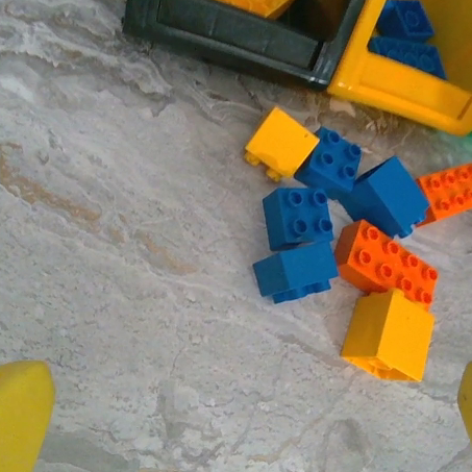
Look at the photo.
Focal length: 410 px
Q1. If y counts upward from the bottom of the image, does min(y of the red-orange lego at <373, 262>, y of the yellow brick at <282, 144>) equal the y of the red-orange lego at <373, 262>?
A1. yes

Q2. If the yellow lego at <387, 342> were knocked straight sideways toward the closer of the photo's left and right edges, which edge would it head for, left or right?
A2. right

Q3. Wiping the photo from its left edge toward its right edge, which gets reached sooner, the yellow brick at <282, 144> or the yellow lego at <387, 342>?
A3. the yellow brick

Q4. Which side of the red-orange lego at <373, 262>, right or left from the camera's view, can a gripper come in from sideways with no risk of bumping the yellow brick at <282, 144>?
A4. right

